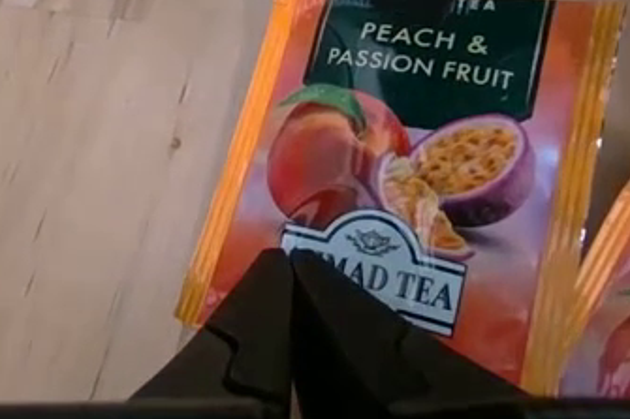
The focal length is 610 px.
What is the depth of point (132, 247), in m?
0.104
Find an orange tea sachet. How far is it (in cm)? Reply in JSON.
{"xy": [409, 168], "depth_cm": 10.5}
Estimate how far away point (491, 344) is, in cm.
9.3
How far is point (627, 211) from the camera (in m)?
0.096
